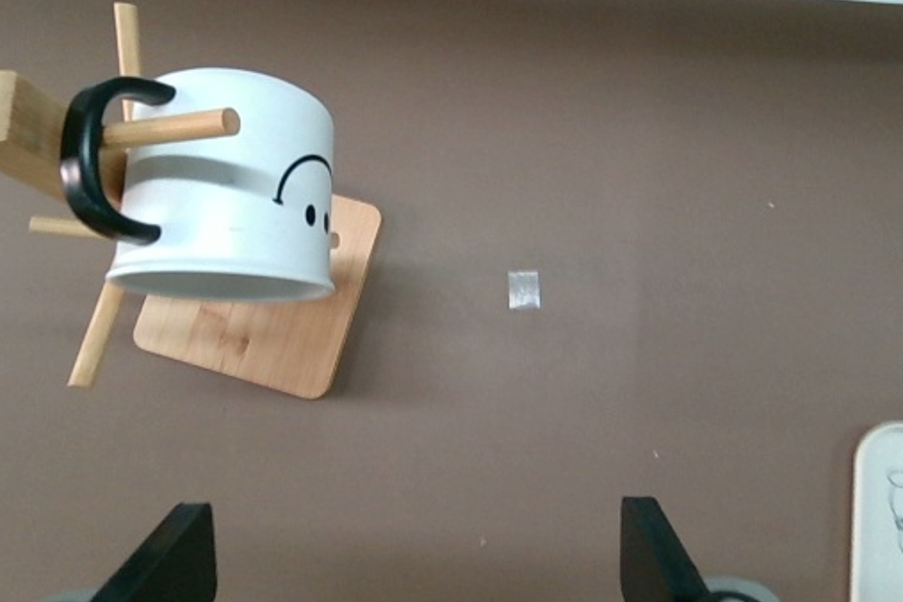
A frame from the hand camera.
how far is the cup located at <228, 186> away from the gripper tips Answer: That's about 0.162 m.
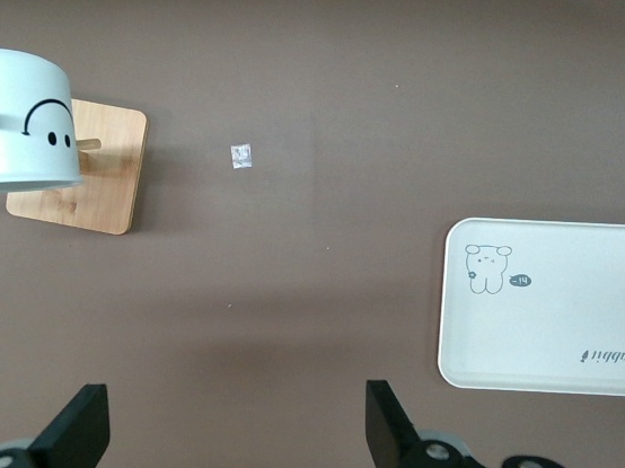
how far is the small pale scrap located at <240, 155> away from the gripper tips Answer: That's about 0.424 m.
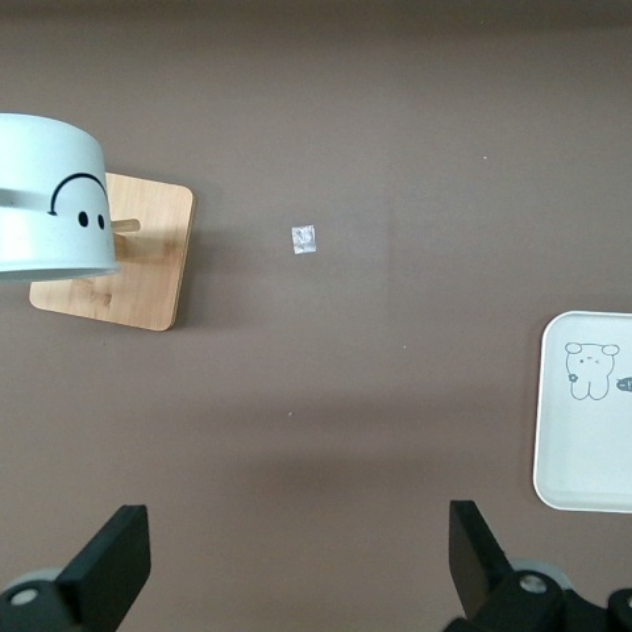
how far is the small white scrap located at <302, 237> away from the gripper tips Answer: That's about 0.425 m.
